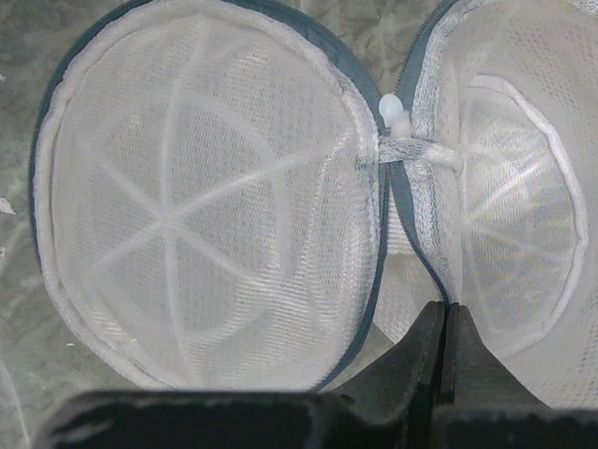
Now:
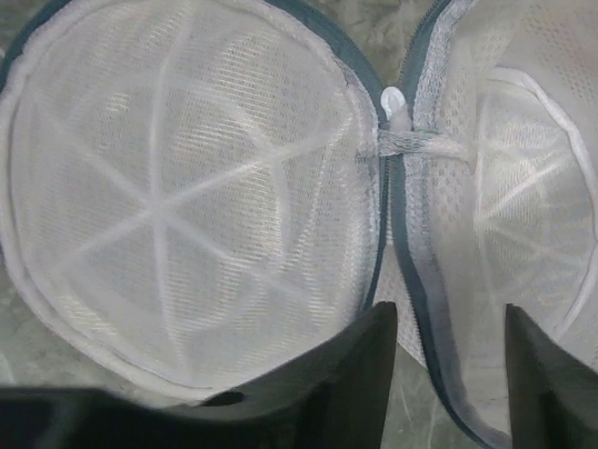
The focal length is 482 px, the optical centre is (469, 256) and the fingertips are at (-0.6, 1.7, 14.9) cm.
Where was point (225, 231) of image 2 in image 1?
[229, 242]
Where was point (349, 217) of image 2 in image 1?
[349, 226]
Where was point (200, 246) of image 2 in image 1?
[207, 256]
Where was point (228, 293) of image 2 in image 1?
[233, 304]
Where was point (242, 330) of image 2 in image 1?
[246, 341]
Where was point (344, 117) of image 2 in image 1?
[343, 125]
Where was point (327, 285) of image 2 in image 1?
[328, 297]
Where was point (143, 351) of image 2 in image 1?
[159, 361]
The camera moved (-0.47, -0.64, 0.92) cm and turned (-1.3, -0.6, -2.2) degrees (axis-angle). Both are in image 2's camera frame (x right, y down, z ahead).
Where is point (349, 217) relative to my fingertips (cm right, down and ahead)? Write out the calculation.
In image 1: (349, 226)
Lens distortion: small
Corrected for the turn = (349, 226) rotated by (1.3, 0.6, 2.2) degrees = (356, 211)
Parallax in x = 356 - 349 = 7 px, too small to triangulate
Depth by eye: about 16.5 cm
Right of the camera = (x - centre x) * depth / focal length = (349 - 469) * 16.5 / 482 = -4.1 cm
Down from the camera = (y - centre y) * depth / focal length = (217 - 256) * 16.5 / 482 = -1.3 cm
Offset = (right, down, depth) - fingertips = (-4.1, -1.3, 16.5) - (-0.6, 1.7, 14.9) = (-3.5, -3.0, 1.6) cm
Between the fingers? no
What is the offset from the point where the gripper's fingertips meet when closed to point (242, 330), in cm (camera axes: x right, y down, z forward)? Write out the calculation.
In image 1: (246, 341)
Lens distortion: small
Corrected for the turn = (246, 341) rotated by (1.3, 0.6, 2.2) degrees = (250, 321)
Parallax in y = 321 - 330 = -9 px, too small to triangulate
Depth by eye: about 18.9 cm
Right of the camera = (x - centre x) * depth / focal length = (242 - 469) * 18.9 / 482 = -8.9 cm
Down from the camera = (y - centre y) * depth / focal length = (330 - 256) * 18.9 / 482 = 2.9 cm
Offset = (right, down, depth) - fingertips = (-8.9, 2.9, 18.9) - (-0.6, 1.7, 14.9) = (-8.3, 1.2, 4.0) cm
Between the fingers? no
